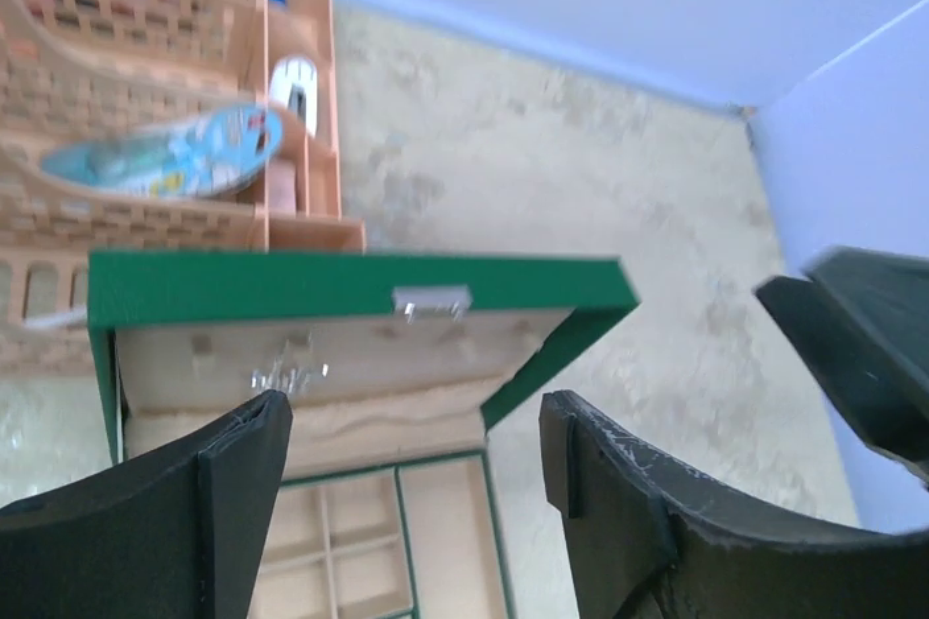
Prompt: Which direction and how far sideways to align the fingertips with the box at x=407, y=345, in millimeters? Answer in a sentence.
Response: The lateral shift required before the jaws line up with the box at x=407, y=345 is 15 millimeters to the left.

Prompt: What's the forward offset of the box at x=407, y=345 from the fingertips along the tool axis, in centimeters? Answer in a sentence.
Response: Along the tool axis, the box at x=407, y=345 sits beyond the tool tip by 10 centimeters.

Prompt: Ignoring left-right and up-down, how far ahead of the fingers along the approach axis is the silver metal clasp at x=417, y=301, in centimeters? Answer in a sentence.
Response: The forward distance from the fingertips along the approach axis to the silver metal clasp at x=417, y=301 is 6 centimeters.

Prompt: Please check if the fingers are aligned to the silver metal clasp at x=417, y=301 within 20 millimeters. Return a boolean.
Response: False

